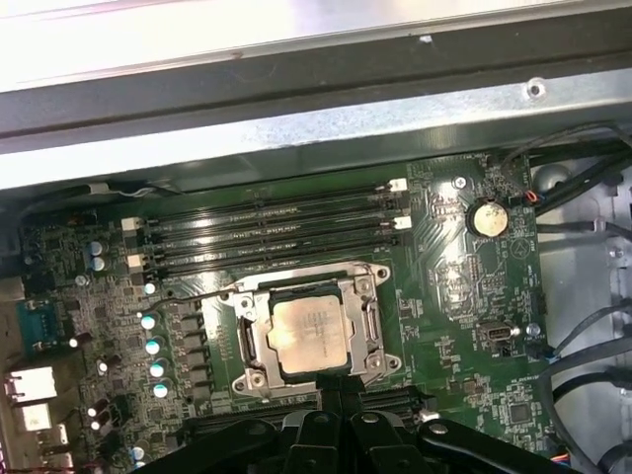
The cpu is approximately 4.6 centimeters in width.
From the look of it, the motherboard is 23.7 centimeters from the camera.
A straight line from the motherboard at (454, 257) to the cpu at (308, 333) would be 9.9 centimeters long.
